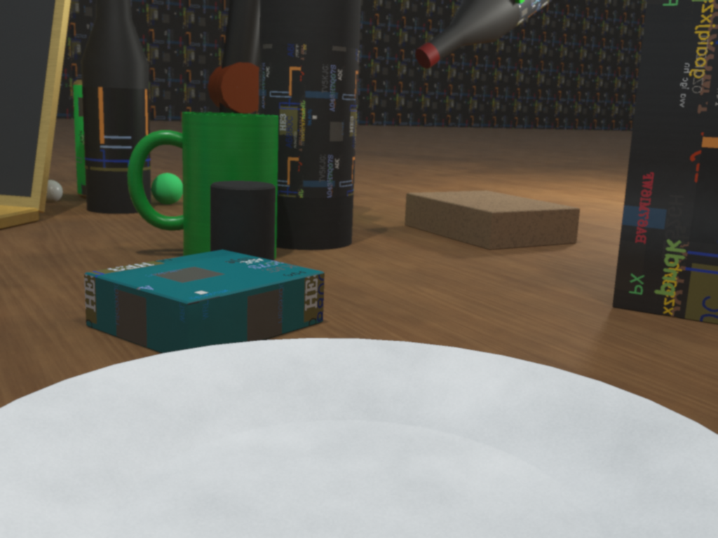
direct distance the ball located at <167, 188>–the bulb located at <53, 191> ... 11.0 cm
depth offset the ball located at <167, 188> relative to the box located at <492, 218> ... 16.8 cm
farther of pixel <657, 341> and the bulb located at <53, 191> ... the bulb located at <53, 191>
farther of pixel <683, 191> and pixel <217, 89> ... pixel <217, 89>
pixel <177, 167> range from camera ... 118.8 cm
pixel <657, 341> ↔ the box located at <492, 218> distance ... 23.7 cm
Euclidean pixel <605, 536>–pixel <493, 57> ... 400.1 cm
